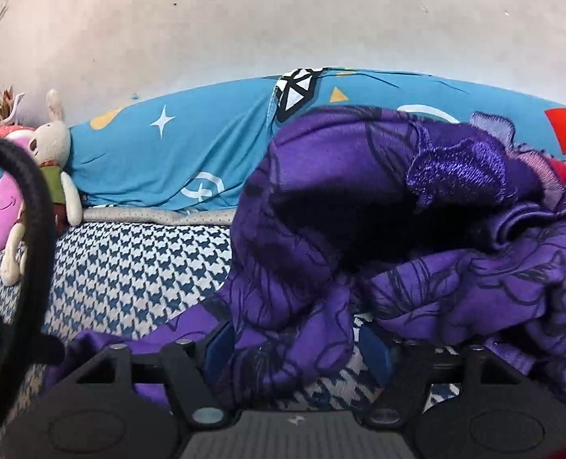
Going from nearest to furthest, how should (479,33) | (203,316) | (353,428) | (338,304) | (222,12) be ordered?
(353,428), (338,304), (203,316), (479,33), (222,12)

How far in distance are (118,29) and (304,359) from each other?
2.222ft

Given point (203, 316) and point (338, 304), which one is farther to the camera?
point (203, 316)

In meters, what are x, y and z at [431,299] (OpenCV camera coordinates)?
(0.084, 0.038, 0.152)

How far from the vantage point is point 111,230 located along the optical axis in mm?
402

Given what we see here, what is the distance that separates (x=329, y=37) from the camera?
0.36m

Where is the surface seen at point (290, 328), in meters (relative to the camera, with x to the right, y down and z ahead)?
(0.005, 0.061, 0.179)

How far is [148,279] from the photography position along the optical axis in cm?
29.1

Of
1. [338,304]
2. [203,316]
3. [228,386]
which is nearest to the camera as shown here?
[228,386]

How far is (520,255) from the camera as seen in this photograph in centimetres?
11.3

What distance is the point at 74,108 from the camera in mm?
593

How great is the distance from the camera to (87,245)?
0.38 meters

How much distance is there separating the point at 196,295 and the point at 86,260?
196 mm

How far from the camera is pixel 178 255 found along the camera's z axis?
321 millimetres

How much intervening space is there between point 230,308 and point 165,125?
0.31 meters

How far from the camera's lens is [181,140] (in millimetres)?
396

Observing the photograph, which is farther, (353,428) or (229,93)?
(229,93)

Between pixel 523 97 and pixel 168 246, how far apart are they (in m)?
0.46

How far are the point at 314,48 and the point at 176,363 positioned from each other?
43.2cm

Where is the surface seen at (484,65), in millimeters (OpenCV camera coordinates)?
(267, -233, 295)

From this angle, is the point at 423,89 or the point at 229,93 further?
the point at 229,93

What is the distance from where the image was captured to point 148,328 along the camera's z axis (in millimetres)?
231

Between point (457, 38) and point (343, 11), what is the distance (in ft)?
0.52
